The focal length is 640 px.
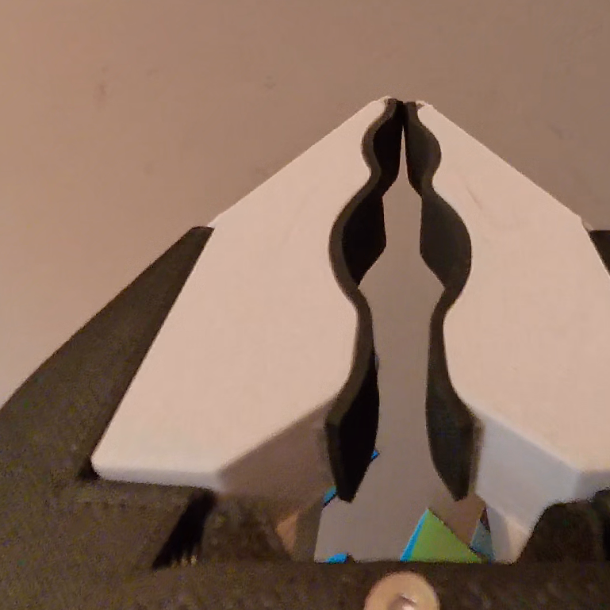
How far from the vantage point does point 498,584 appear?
56mm

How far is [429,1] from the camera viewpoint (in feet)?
0.786

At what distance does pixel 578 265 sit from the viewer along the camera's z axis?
8.6 centimetres

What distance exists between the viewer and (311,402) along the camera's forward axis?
75mm

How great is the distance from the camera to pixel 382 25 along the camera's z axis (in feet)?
0.778
